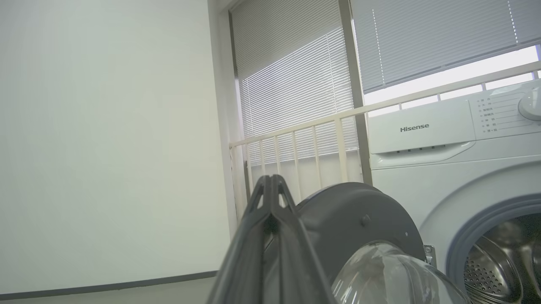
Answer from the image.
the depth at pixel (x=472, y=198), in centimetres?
37.0 centimetres
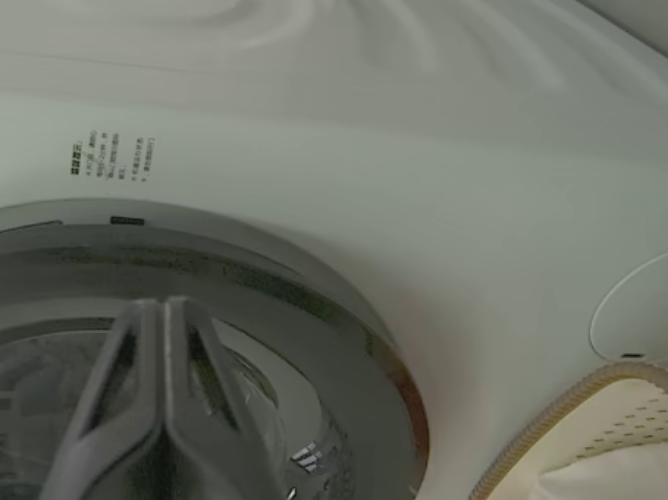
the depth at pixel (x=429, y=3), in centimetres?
57.9 centimetres
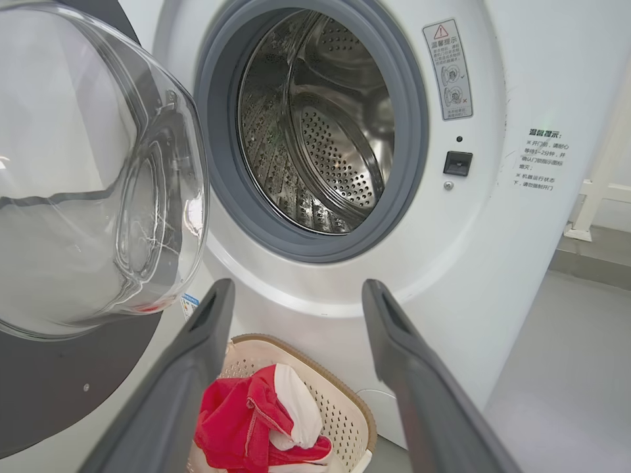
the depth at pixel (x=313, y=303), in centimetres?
48.4 centimetres
